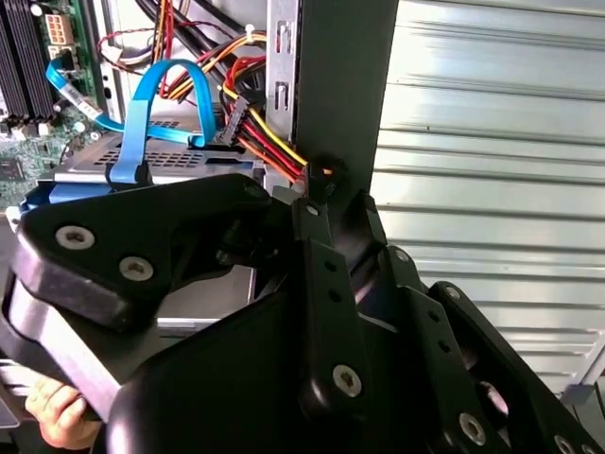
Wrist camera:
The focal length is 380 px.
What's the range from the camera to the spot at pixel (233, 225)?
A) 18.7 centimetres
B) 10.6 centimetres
B
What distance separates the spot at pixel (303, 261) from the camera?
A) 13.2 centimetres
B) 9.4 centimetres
B
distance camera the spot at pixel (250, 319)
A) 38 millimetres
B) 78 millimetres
B
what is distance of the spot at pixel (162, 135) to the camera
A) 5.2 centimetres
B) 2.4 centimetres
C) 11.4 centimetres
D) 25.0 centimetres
D
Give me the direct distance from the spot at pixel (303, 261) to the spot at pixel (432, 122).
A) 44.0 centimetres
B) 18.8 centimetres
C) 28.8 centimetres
C
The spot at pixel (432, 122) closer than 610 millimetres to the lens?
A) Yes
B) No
A
